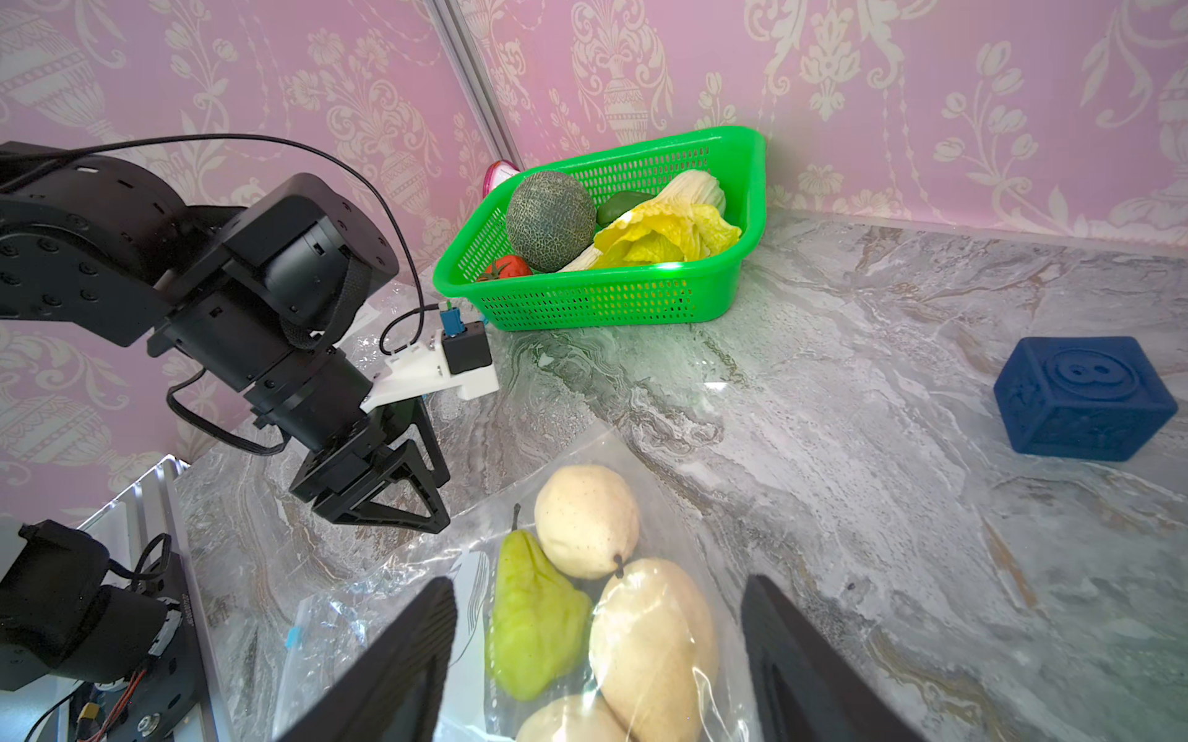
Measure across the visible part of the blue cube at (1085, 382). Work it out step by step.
Physical span ≈ 7.2 cm
Edges: (1085, 338), (1086, 458)
Apparent span = √((1086 - 1085)² + (458 - 338)²) = 120 px
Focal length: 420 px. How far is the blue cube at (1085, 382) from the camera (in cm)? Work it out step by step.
Distance from the camera = focal length · physical span / apparent span = 420 · 7.2 / 120 = 25.2 cm
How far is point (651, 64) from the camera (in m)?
0.55
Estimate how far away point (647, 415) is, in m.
0.40
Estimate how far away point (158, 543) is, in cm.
46.6
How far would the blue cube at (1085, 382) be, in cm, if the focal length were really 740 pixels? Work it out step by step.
Distance from the camera = focal length · physical span / apparent span = 740 · 7.2 / 120 = 44.4 cm
